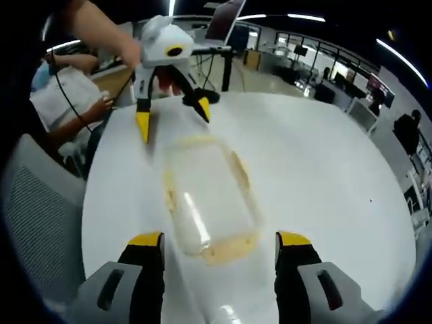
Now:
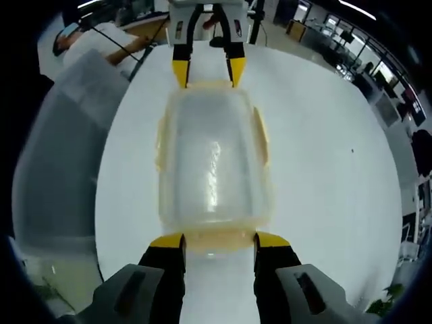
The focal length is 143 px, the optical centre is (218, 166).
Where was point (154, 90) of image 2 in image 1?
[122, 214]
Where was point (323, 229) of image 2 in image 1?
out of view
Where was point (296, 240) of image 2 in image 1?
out of view
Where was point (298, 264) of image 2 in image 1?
on the gripper
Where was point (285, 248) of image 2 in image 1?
on the gripper
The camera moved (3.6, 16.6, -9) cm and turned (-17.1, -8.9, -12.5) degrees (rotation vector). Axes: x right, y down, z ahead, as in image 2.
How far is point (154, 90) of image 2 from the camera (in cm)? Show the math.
Match in image 1: (122, 214)
Lens distortion: too large to triangulate
Estimated depth: about 27.8 cm
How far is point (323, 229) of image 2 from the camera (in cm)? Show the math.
Match in image 1: out of view, so can't triangulate
Estimated depth: about 19.1 cm
